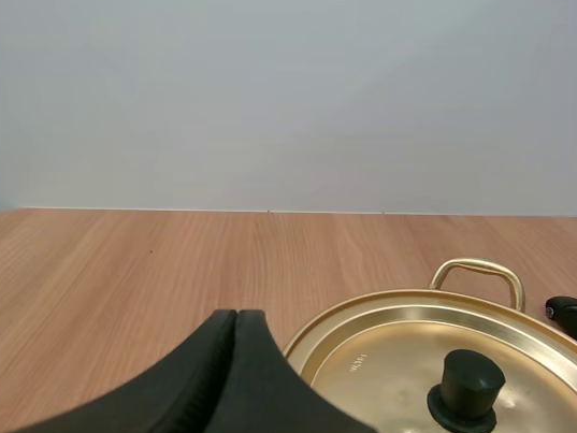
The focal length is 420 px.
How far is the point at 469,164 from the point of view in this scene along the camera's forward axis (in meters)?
0.483

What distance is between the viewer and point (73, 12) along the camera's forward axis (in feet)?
1.315

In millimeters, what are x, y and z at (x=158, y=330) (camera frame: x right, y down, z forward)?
(-102, 90, 325)

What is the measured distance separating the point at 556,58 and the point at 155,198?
0.463 metres

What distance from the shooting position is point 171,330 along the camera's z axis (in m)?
0.325

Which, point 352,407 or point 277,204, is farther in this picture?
point 277,204

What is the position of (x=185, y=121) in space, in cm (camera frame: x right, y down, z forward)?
(-11.3, -10.3, 45.7)

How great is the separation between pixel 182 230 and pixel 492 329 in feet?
1.088

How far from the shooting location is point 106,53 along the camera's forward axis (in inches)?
16.53

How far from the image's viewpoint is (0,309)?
1.123 feet

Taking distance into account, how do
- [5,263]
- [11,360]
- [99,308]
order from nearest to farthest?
[11,360] < [99,308] < [5,263]

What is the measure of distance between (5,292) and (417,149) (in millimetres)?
435

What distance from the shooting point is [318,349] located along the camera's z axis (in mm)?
215

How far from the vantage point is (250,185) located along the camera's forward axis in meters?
0.495

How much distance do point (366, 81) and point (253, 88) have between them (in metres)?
0.119

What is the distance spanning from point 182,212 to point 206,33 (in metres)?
0.204

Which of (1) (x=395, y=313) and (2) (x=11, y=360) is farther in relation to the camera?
(2) (x=11, y=360)

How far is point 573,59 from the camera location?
1.415 feet

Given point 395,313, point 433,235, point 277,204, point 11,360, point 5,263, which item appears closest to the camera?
point 395,313

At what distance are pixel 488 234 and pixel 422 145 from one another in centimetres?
12.4

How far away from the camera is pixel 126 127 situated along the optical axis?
0.459 meters

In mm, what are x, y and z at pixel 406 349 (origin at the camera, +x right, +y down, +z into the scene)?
(62, 70, 219)

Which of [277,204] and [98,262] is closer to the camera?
[98,262]
